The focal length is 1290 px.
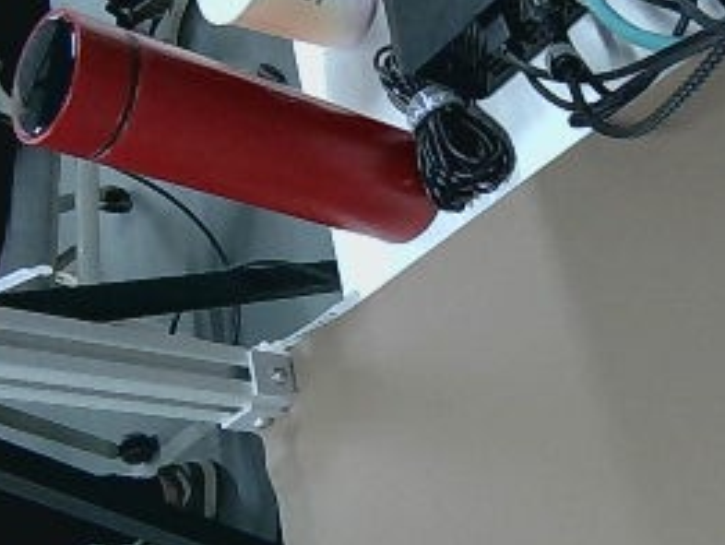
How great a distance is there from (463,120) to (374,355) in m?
0.140

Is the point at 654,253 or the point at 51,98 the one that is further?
the point at 51,98

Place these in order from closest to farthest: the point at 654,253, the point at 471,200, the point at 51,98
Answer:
the point at 654,253
the point at 51,98
the point at 471,200

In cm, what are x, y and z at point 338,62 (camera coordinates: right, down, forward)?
(-1.3, -12.6, 78.3)

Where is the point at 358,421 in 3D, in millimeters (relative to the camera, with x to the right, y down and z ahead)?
(-2, 72, 617)

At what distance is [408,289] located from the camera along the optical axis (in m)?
0.605

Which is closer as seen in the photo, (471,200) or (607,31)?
(607,31)

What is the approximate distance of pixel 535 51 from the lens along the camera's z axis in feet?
2.026

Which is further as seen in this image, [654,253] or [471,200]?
[471,200]

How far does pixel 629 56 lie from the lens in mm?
599

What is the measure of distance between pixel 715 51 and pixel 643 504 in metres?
0.172

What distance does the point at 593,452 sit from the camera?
505 millimetres

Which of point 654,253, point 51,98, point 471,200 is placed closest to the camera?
point 654,253

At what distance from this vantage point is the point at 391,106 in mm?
735

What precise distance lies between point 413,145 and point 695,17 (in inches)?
7.97

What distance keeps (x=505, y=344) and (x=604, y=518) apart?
0.304ft

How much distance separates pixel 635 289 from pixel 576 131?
0.492ft

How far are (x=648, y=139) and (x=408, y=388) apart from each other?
0.544 feet

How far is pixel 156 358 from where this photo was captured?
61.6cm

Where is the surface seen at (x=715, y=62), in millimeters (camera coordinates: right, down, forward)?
(126, -75, 452)

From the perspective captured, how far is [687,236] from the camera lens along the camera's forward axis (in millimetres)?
488

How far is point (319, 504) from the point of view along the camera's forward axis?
630 millimetres

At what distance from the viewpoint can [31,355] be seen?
0.579m
